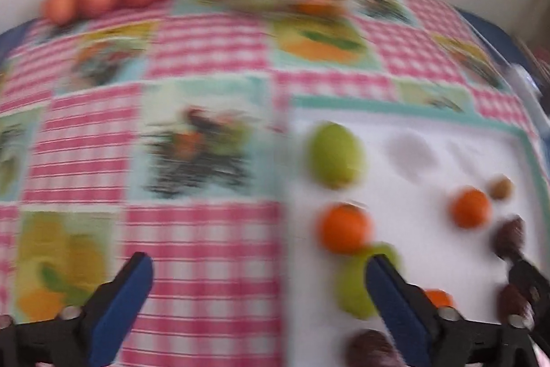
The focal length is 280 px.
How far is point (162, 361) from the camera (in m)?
0.15
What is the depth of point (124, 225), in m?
0.19
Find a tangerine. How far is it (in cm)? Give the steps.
Location: (345, 225)
Opposite edges: (342, 254), (347, 203)
Size in the image = √((347 − 342)² + (254 − 203)²) = 51 px
True size ≈ 3.1 cm
Distance from the camera = focal length × true size / size in the image = 280 × 3.1 / 51 = 17.0 cm
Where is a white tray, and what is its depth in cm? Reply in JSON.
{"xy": [405, 197], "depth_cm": 19.6}
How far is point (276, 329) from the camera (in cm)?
15.9
